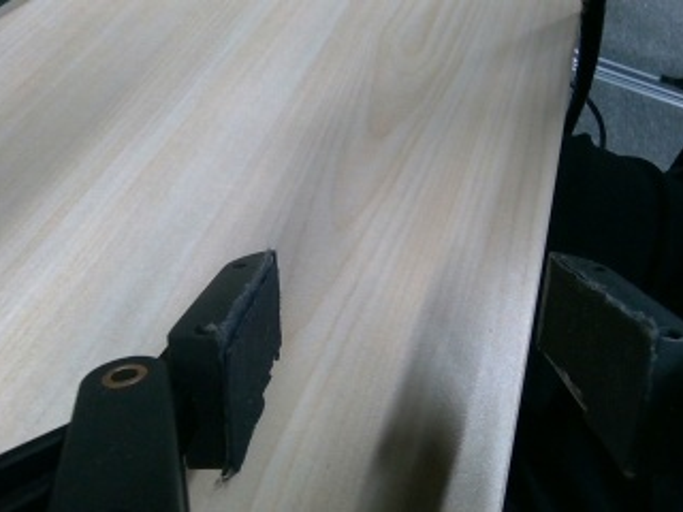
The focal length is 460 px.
1. How far into the scene is pixel (244, 272), counting from the camera (cm)? A rough figure will do. Return JSON.
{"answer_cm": 9}
2. How far into the scene is pixel (302, 75), counting from the camera (cm)? A rough figure will do. Return JSON.
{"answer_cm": 19}
3. How far into the scene is pixel (195, 444), counting from the camera (cm)? A rough figure will do. Return JSON.
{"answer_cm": 7}
4. How far into the scene is pixel (69, 165), counting from the camera (cm)? A rough figure will do. Return JSON.
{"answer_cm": 16}
5. How far into the scene is pixel (20, 137), counting from the camera (cm)? A rough figure will do. Return JSON.
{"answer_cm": 16}
6. How far into the scene is pixel (521, 118), counting from the camera (cm)? A rough figure will do. Return JSON.
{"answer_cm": 18}
7. How far is pixel (383, 440) from where the picture was taken (cm)? A rough figure will do. Return JSON.
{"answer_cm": 12}
8. Tell me the distance between pixel (195, 444) and pixel (383, 440). Use cm. A rough figure will do. Return JSON.
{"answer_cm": 6}
